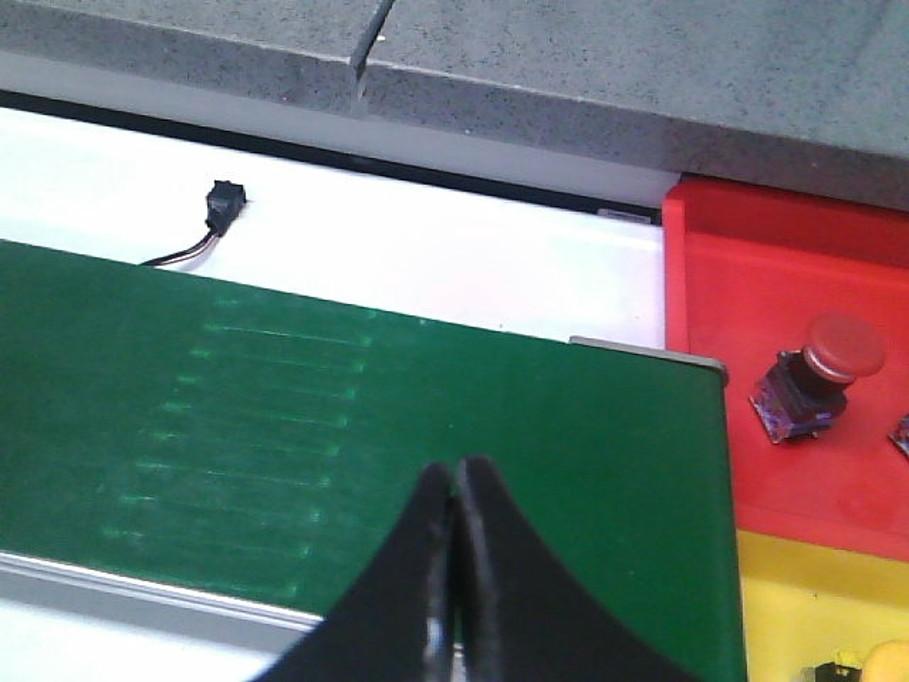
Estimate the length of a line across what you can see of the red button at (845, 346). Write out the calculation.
Real size ≈ 3.6 cm
Opposite edges: (845, 314), (845, 381)
Size in pixels = 381 − 314 = 67 px
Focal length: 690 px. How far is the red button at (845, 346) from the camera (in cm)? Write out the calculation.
Depth = focal length × real size / size in pixels = 690 × 3.6 / 67 = 37.1 cm
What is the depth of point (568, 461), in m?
0.308
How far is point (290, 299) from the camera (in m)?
0.351
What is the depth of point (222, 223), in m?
0.462
